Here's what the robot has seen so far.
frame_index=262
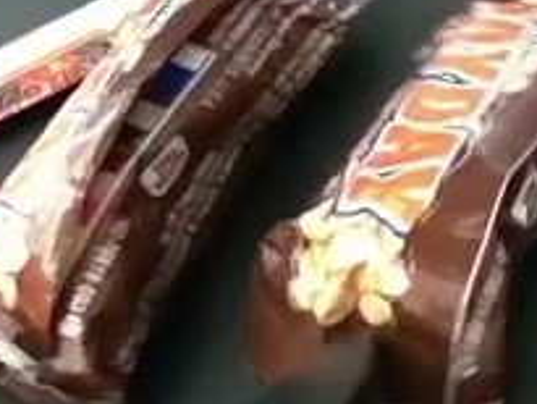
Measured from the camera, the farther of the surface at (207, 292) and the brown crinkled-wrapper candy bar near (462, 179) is the surface at (207, 292).
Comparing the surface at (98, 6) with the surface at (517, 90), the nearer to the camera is the surface at (517, 90).
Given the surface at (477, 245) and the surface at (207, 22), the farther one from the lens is the surface at (207, 22).
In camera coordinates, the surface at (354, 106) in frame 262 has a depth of 15.1 cm.
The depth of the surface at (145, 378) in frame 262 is 12.9 cm.
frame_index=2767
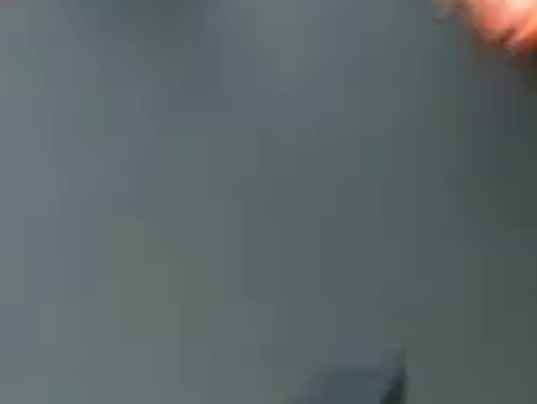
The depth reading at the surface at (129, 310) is 31.6 cm.
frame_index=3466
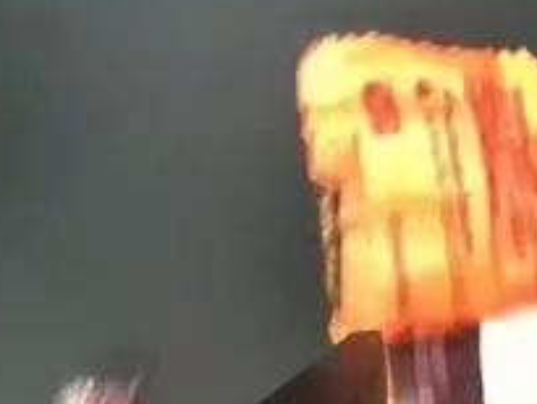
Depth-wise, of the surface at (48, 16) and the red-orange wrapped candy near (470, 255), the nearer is the red-orange wrapped candy near (470, 255).
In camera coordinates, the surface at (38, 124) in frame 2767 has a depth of 38.8 cm.
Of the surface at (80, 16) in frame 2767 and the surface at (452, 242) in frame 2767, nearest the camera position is the surface at (452, 242) in frame 2767.
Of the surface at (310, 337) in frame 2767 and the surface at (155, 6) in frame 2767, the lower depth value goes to the surface at (310, 337) in frame 2767.
